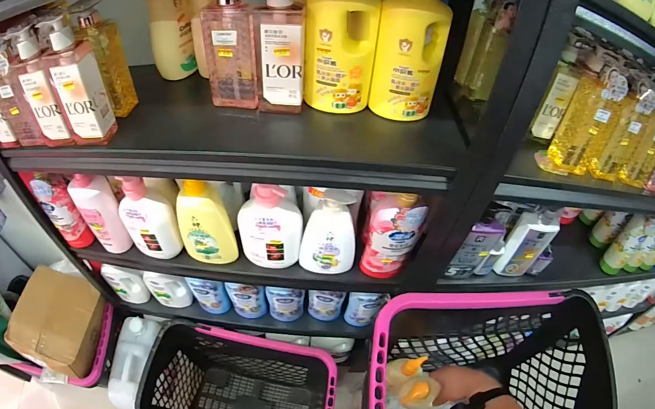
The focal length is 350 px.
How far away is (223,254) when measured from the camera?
68.8cm

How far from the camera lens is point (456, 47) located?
590 mm

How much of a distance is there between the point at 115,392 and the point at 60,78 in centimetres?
91.5

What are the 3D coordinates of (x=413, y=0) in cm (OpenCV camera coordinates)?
(11.8, -27.0, 38.9)

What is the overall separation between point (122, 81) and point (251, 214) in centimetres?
32.7

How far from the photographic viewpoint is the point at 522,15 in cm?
27.8

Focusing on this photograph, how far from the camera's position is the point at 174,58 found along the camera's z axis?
1.745 ft

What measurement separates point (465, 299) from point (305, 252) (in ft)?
1.08

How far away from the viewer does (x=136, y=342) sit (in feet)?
3.07

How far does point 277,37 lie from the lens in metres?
0.42

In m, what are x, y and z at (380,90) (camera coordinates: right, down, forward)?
(0.082, -0.174, 0.501)

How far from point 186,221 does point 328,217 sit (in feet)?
0.88

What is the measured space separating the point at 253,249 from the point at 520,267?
0.61 meters

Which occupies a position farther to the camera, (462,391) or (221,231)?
(221,231)

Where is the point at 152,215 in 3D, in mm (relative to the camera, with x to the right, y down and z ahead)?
(-339, 22, 607)

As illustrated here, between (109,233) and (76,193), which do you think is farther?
(109,233)

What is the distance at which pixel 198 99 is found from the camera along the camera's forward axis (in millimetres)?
591

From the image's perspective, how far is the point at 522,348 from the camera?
80.6 centimetres

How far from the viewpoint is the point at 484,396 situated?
1.503 feet

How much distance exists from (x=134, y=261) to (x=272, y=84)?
23.68 inches
